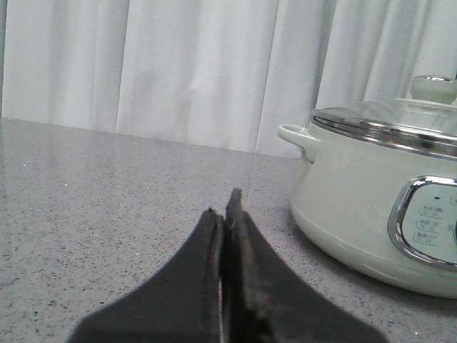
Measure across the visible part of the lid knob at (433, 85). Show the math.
Physical size ≈ 2.5 cm
Endpoints: (432, 101), (435, 76)
Size in pixels = √((435 − 432)² + (101 − 76)²) = 25 px
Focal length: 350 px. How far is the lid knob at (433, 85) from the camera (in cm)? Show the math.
Depth = focal length × physical size / size in pixels = 350 × 2.5 / 25 = 35.0 cm
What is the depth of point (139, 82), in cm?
76.2
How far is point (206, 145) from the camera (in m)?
0.806
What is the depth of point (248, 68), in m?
0.753
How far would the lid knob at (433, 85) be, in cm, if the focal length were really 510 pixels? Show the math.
Depth = focal length × physical size / size in pixels = 510 × 2.5 / 25 = 51.0 cm
